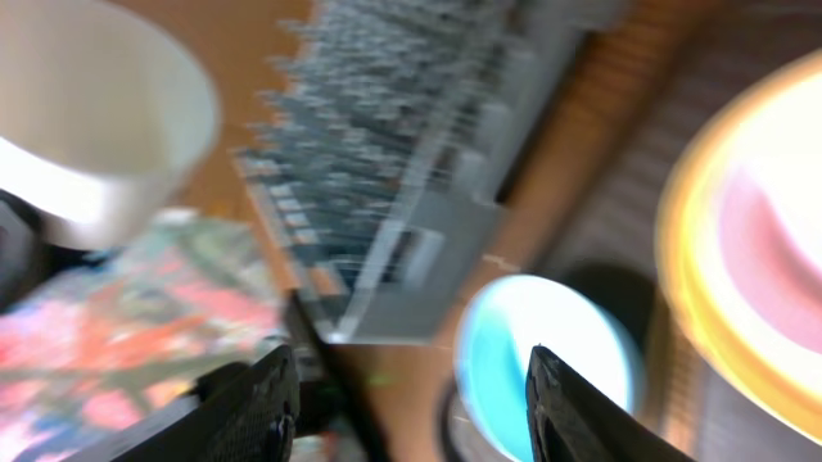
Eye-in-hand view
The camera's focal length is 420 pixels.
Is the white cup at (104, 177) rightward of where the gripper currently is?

no

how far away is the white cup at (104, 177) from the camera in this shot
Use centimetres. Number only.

21.4

